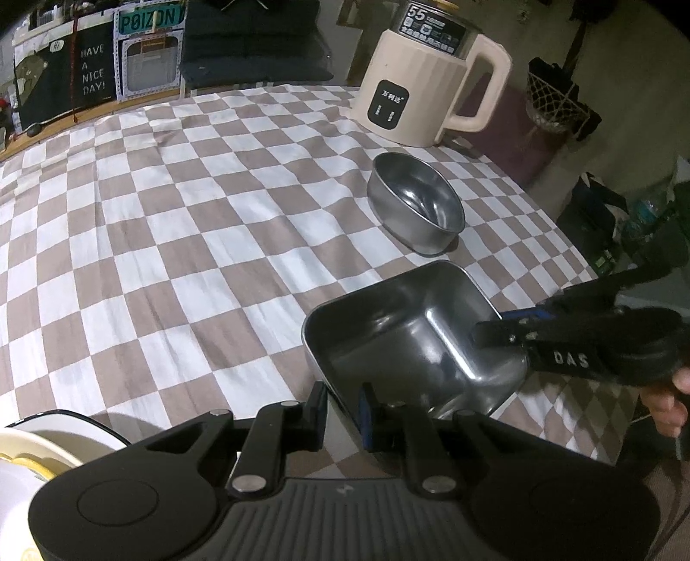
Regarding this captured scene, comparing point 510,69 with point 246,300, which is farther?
point 510,69

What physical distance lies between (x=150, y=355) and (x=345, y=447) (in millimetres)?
136

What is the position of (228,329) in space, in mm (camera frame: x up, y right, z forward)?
(-10, -76, 204)

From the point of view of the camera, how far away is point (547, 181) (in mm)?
1725

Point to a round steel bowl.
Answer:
[416,203]

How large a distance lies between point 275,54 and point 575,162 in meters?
1.961

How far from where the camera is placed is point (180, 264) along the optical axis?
0.218 m

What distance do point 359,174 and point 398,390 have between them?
238mm

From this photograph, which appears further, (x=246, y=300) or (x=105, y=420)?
(x=246, y=300)

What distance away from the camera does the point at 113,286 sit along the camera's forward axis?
0.192 meters

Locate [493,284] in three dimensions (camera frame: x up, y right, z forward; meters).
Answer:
(0.030, 0.149, 0.298)

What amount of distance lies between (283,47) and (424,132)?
170.0cm

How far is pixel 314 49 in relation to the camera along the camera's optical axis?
149.9 centimetres

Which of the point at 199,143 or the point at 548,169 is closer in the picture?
the point at 199,143

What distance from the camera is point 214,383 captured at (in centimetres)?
18.3

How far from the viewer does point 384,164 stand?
0.292 meters

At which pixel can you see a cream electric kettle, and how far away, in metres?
(431, 86), 0.329 metres

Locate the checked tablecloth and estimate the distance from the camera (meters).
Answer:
(173, 242), 0.226 meters

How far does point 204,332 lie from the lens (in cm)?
19.8

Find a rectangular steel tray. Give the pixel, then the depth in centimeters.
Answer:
(401, 341), 22.3 centimeters

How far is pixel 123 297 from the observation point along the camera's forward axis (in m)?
0.191
